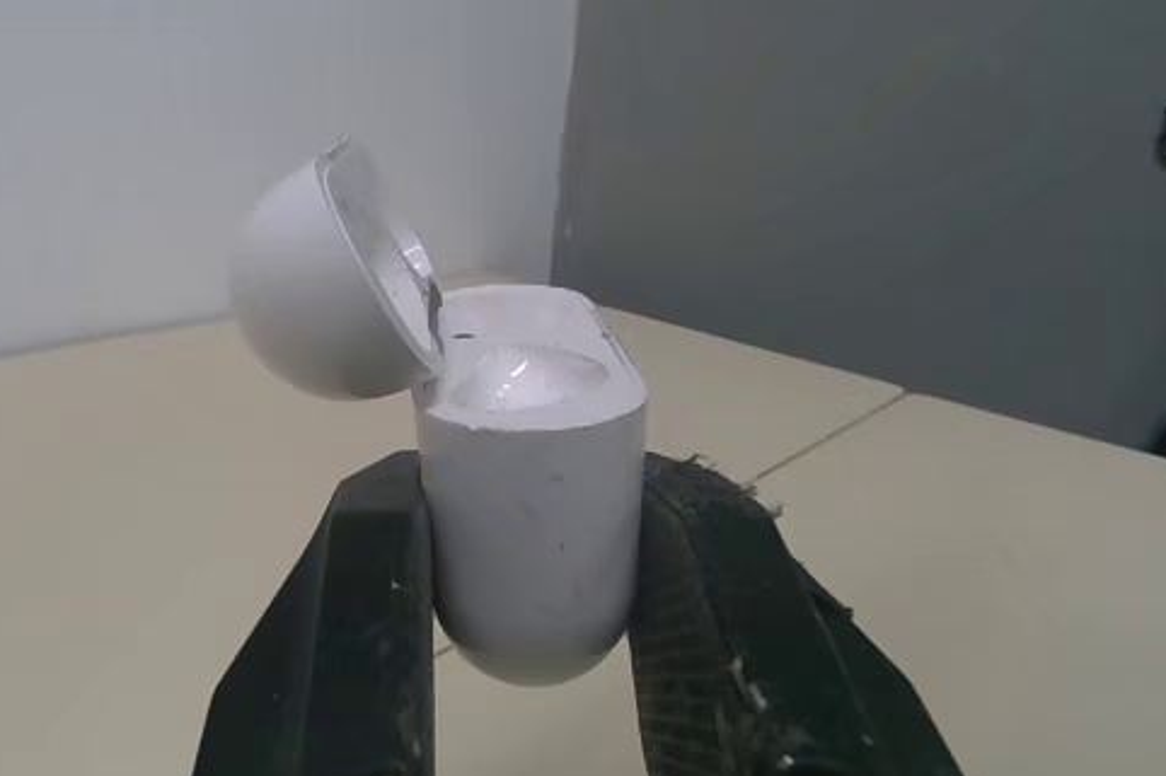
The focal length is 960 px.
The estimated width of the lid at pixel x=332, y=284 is 18 millimetres.
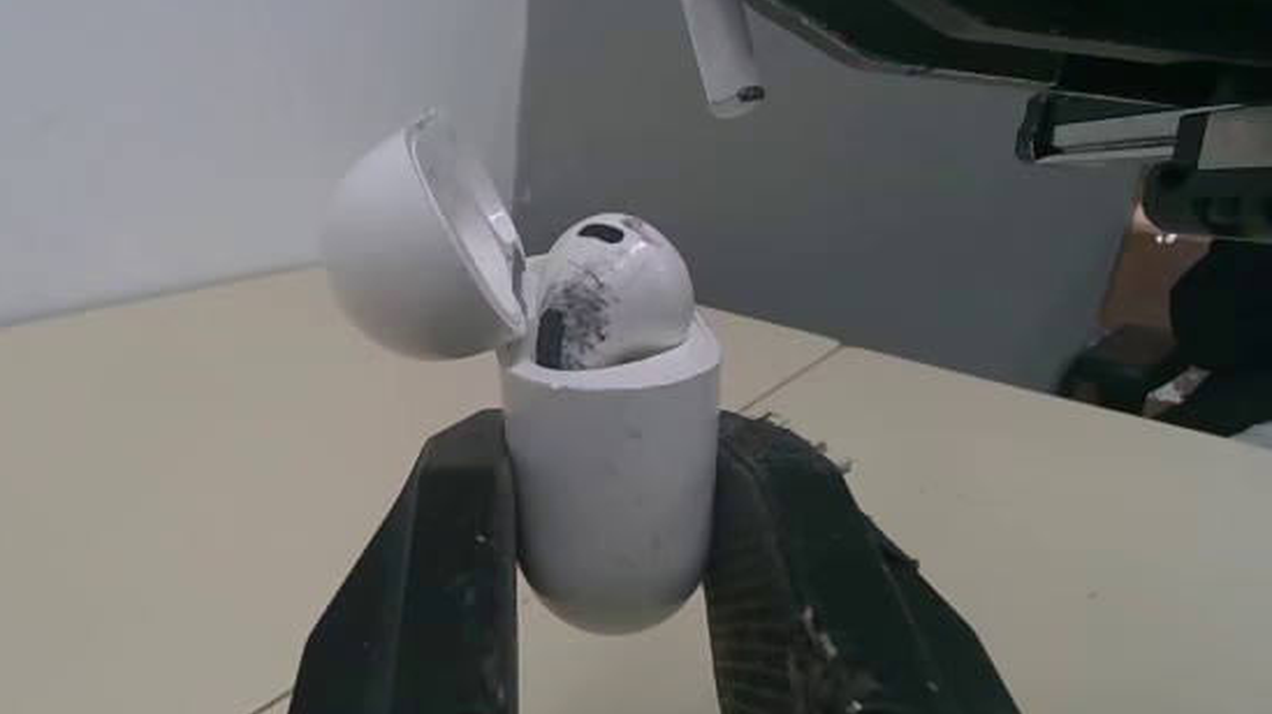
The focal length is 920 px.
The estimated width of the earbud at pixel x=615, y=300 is 13 millimetres.
